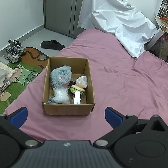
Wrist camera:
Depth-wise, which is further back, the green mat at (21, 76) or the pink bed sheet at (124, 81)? the green mat
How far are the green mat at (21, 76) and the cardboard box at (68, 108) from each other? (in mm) ~832 mm
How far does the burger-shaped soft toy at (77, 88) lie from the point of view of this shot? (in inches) ~16 in
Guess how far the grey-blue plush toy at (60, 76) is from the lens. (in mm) ~417 mm
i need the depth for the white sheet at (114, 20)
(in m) ~0.81 m
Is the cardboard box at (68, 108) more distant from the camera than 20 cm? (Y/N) Y
